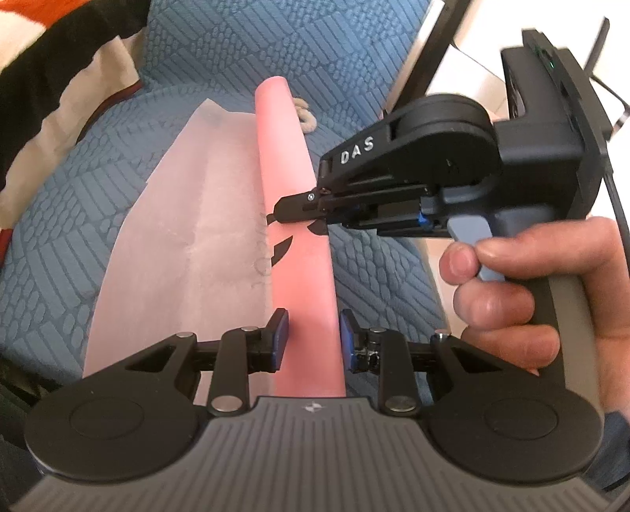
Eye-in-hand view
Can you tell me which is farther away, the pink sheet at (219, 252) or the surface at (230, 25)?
surface at (230, 25)
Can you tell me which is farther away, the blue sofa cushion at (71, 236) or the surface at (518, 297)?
blue sofa cushion at (71, 236)
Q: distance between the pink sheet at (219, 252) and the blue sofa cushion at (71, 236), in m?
0.126
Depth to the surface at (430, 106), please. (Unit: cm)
9.9
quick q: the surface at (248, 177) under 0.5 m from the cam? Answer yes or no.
Yes
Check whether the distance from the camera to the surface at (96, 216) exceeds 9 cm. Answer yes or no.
Yes
